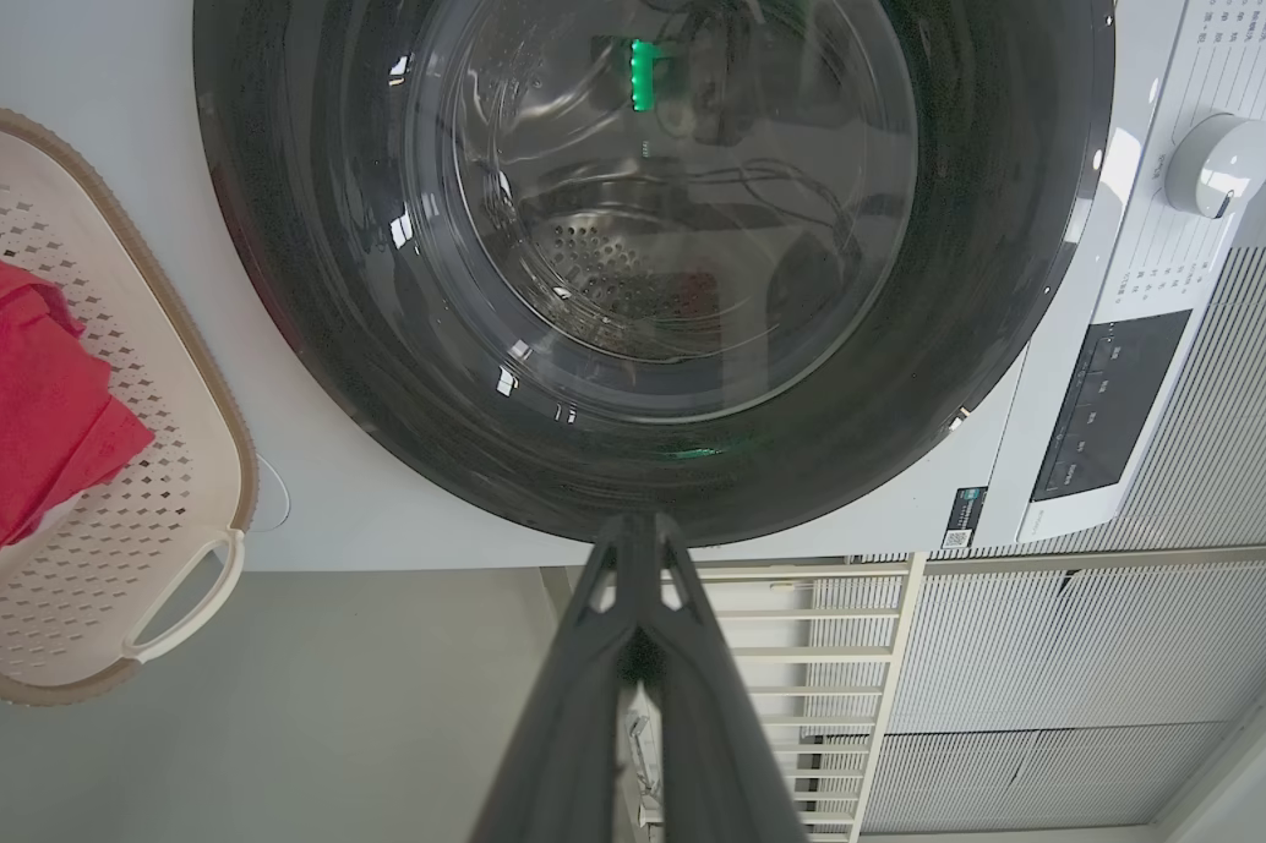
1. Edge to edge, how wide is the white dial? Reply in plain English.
To fit around the white dial, the fingers should spread 2.0 inches.
